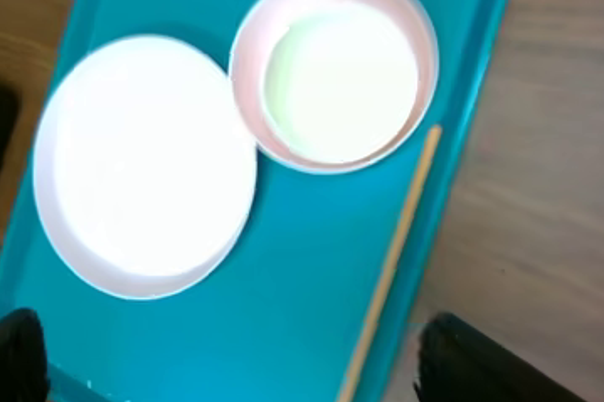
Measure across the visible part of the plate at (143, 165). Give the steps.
Physical size ≈ 19.1 cm
Edge pixels: (95, 50), (189, 286)
Apparent size = sqrt((189 - 95)^2 + (286 - 50)^2) = 254 px
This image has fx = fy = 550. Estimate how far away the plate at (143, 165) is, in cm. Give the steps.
Depth = focal length * physical size / apparent size = 550 * 19.1 / 254 = 41.4 cm
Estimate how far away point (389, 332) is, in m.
0.336
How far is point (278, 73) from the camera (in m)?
0.366
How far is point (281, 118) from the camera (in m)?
0.363
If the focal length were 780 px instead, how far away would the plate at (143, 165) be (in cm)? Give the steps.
Depth = focal length * physical size / apparent size = 780 * 19.1 / 254 = 58.7 cm
